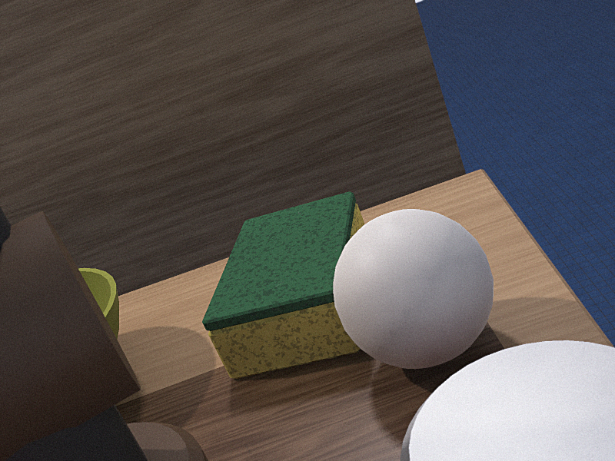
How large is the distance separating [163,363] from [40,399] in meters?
0.184

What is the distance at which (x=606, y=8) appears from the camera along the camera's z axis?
308.9cm

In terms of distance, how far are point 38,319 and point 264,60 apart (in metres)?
0.424

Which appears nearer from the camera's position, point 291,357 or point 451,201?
point 291,357

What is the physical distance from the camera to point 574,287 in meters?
1.552

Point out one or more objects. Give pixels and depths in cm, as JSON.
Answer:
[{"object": "ball", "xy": [413, 289], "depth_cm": 27.7}]

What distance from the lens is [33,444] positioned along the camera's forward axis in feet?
0.721

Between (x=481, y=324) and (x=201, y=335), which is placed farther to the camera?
(x=201, y=335)

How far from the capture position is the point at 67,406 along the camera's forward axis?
0.215 metres

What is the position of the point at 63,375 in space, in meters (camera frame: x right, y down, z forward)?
(-0.068, 0.040, 0.210)

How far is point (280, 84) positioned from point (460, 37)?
3.074m

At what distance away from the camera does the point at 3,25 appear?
1.895ft

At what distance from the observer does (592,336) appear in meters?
0.295

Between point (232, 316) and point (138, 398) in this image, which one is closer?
point (232, 316)

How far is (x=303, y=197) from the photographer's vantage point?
649 millimetres

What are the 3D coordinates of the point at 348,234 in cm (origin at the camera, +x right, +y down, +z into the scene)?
(2.0, 0.2, 37.2)

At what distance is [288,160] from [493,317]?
0.335m

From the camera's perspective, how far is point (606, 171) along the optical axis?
1923 mm
